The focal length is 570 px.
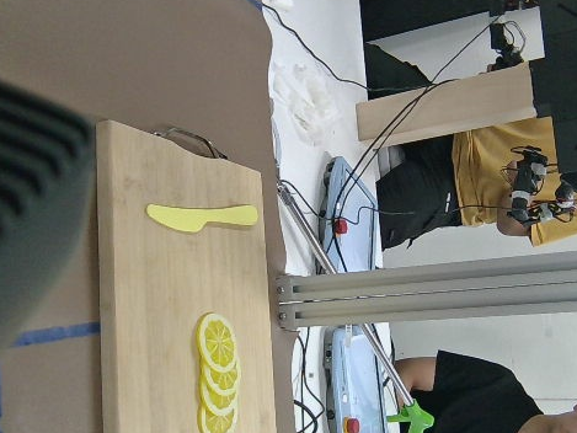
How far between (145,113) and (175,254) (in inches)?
5.37

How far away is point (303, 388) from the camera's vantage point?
0.944 meters

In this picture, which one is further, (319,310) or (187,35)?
(319,310)

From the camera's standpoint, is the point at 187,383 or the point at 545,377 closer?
the point at 187,383

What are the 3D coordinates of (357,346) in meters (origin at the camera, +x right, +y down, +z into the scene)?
(0.136, 0.257, 1.109)

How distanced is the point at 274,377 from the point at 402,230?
944 millimetres

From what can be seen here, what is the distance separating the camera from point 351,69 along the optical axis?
4.472 ft

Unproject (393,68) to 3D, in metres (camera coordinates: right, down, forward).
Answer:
(0.297, -0.420, 1.620)

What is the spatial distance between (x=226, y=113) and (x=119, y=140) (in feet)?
0.664

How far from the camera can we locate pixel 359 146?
1.344m

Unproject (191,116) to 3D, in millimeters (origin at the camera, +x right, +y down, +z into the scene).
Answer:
(-102, -105, 615)

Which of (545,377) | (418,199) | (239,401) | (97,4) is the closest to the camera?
(97,4)

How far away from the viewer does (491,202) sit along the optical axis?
1.655 metres

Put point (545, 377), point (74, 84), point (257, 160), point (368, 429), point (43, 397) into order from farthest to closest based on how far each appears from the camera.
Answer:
point (545, 377)
point (368, 429)
point (257, 160)
point (74, 84)
point (43, 397)

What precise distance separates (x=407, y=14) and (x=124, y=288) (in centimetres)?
232.0

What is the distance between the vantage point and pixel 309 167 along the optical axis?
3.583 ft

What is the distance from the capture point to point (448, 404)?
1.555m

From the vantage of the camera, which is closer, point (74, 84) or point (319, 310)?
point (74, 84)

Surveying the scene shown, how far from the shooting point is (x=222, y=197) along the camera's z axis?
61.1 cm

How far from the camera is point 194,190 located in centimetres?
57.3

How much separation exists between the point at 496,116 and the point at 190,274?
36.15 inches

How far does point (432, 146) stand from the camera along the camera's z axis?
1.658 meters

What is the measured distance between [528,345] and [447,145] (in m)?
1.144
